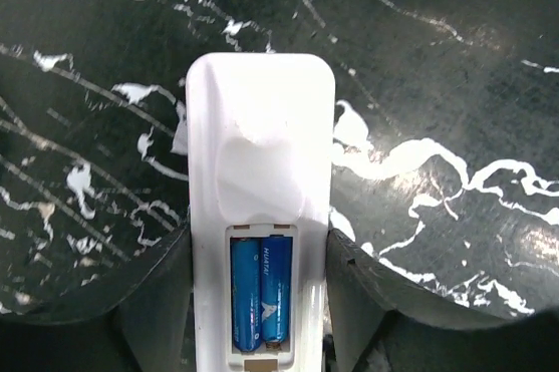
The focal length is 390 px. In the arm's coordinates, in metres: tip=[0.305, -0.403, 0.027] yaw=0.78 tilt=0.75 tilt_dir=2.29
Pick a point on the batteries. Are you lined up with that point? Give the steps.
Batteries: at (248, 291)
Going straight down, the gripper lands at: (259, 234)
Gap right in the image: about -0.004 m
Gap up in the image: about -0.017 m
Image right, in the arm's axes = (cos(yaw), sin(yaw)) = (cos(0.78), sin(0.78)) = (0.711, 0.703)
Image up, in the arm's axes = (-sin(yaw), cos(yaw)) = (-0.703, 0.711)
Move = gap right * image right + gap up * image up = -0.004 * (0.711, 0.703) + (-0.017) * (-0.703, 0.711) = (0.009, -0.015) m
Target = tip + move = (0.305, -0.403) + (0.009, -0.015) = (0.314, -0.418) m
Length of the move = sqrt(0.009^2 + (-0.015)^2) = 0.017 m
Lined up (within 0.02 m)? 0.017 < 0.02, so yes
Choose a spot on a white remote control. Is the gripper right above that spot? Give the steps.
White remote control: at (261, 120)
Going straight down, the gripper lands at: (259, 234)
Gap right in the image: about 0.000 m
Gap up in the image: about 0.042 m
Image right, in the arm's axes = (cos(yaw), sin(yaw)) = (cos(0.78), sin(0.78)) = (0.711, 0.703)
Image up, in the arm's axes = (-sin(yaw), cos(yaw)) = (-0.703, 0.711)
Move = gap right * image right + gap up * image up = 0.000 * (0.711, 0.703) + 0.042 * (-0.703, 0.711) = (-0.030, 0.030) m
Target = tip + move = (0.305, -0.403) + (-0.030, 0.030) = (0.275, -0.373) m
Length of the move = sqrt((-0.030)^2 + 0.030^2) = 0.042 m
Lined up (within 0.02 m)? 0.042 >= 0.02, so no
